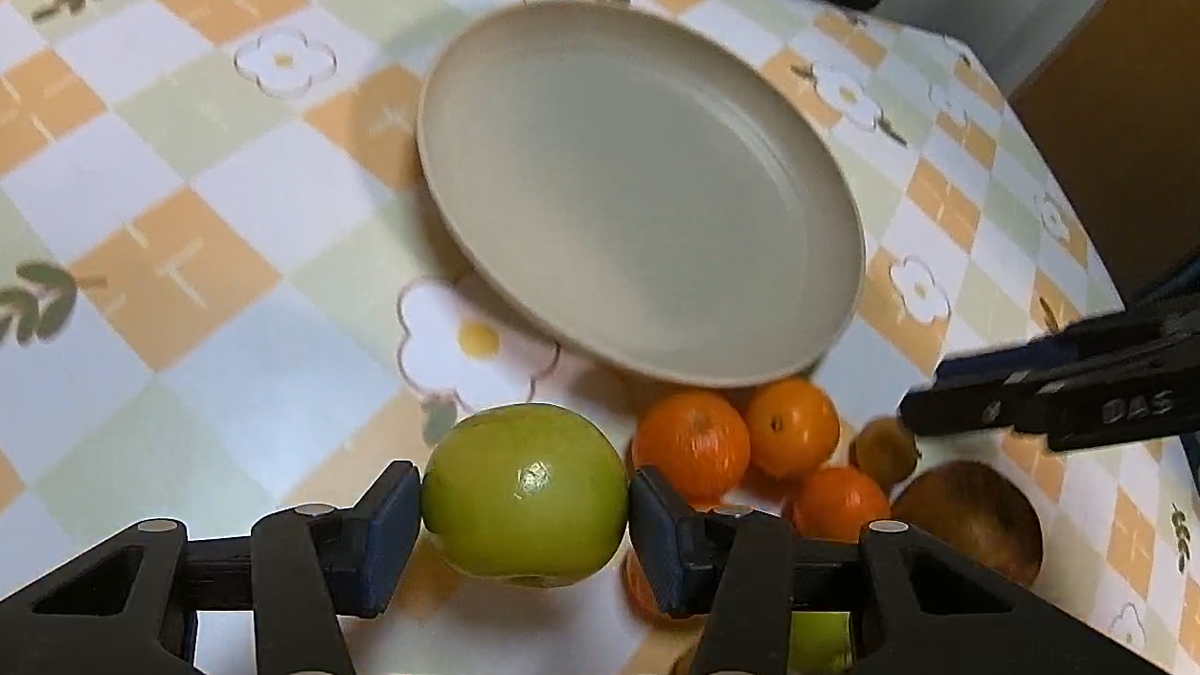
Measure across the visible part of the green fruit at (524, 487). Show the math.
Real span ≈ 3.8 cm
Endpoints: (524, 404), (524, 581)
Span in the image = 581 − 404 = 177 px
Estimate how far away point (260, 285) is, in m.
0.227
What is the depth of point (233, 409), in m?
0.204
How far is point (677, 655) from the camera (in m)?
0.207
